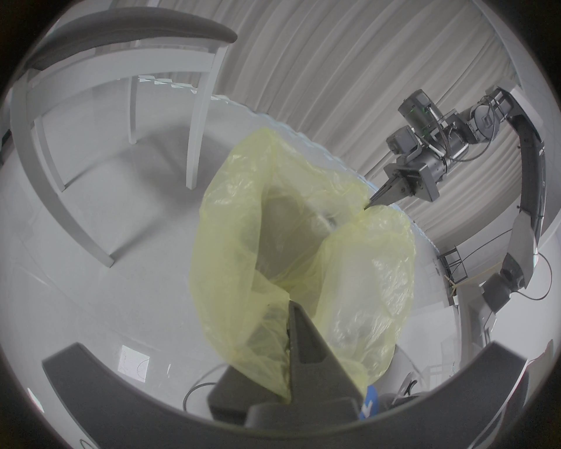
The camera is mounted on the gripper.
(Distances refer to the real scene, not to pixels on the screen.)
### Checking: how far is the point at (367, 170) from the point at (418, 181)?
148.5 cm.

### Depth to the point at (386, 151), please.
116.0 cm.

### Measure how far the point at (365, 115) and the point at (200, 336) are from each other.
161.5 cm.

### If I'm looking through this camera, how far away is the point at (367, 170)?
136.3 cm.

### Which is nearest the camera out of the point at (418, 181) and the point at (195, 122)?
The point at (418, 181).

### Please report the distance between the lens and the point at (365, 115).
97.9 cm.

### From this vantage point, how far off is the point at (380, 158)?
123.6 cm.

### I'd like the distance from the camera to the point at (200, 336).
26.5 cm.

